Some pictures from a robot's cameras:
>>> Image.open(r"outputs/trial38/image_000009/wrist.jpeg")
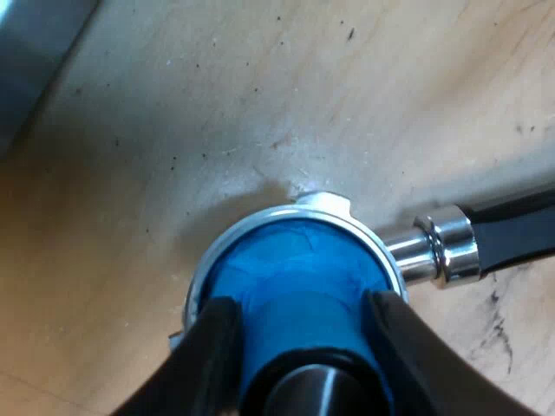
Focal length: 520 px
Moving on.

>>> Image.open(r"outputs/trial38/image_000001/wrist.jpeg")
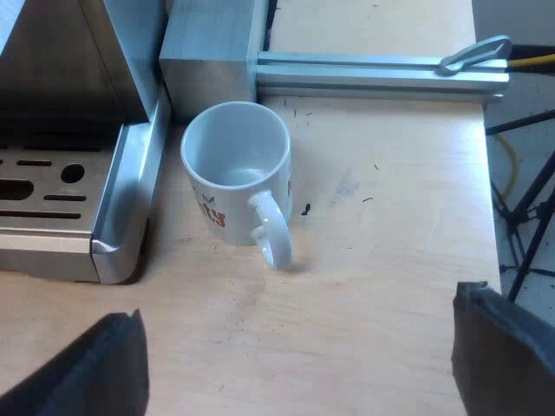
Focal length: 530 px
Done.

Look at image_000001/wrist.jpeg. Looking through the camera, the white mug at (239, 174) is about 47.2 cm away.
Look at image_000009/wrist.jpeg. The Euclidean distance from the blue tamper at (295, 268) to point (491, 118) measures 10.5 cm.
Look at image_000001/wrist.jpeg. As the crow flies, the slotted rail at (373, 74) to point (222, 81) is 14.5 cm.
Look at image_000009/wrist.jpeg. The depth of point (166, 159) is 16.6 cm.
